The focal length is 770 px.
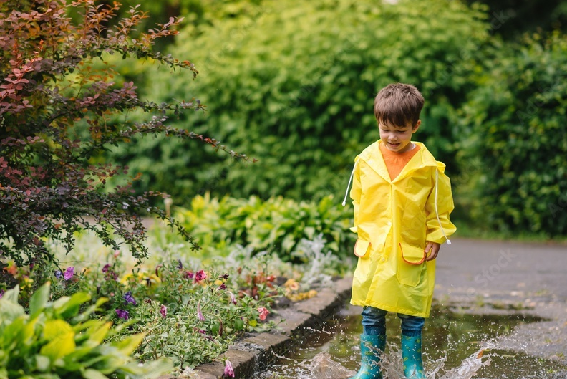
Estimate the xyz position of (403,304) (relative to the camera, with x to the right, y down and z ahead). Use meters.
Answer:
(0.57, 0.55, 3.69)

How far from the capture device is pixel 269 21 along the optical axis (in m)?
11.4

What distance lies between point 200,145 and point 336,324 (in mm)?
6442

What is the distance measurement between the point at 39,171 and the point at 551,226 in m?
7.30

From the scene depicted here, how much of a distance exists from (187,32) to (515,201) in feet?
17.7

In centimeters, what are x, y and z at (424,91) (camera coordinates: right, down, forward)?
(179, -125, 984)

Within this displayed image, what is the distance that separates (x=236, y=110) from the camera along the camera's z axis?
11.0 metres

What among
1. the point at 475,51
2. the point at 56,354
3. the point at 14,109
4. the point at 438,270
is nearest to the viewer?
the point at 56,354

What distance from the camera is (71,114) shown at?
4072 mm

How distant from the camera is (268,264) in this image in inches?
226

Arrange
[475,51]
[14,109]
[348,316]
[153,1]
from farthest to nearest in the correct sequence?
[153,1] → [475,51] → [348,316] → [14,109]

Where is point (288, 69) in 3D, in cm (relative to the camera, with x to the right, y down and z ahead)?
(7, -160, 1029)

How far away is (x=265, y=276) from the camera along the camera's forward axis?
521cm

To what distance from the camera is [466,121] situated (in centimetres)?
962

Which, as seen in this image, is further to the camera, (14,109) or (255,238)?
(255,238)

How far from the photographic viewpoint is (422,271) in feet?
12.3

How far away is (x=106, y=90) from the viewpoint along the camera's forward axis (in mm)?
4087

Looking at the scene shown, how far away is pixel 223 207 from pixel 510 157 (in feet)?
13.5

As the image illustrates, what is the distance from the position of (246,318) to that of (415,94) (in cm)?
158

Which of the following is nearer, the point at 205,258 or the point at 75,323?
the point at 75,323

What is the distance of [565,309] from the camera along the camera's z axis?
5.65m

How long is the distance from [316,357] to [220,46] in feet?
26.0

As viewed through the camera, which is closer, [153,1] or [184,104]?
[184,104]
